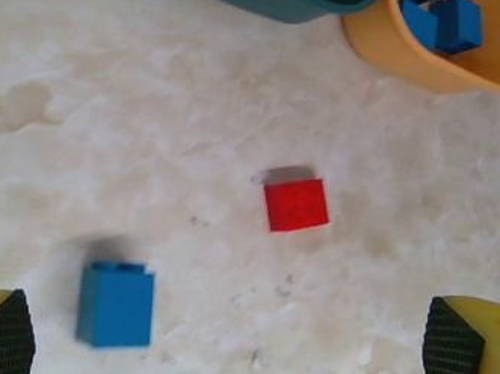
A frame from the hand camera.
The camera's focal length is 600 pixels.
- TCP to the blue plastic brick near (115, 315) along tool axis: 16 cm
- depth of the red cube-shaped brick near (296, 202): 40 cm
- L/R offset to the blue plastic brick near (115, 315): 6 cm to the left
- sideways offset of the red cube-shaped brick near (296, 202) from fingertips: 5 cm to the right
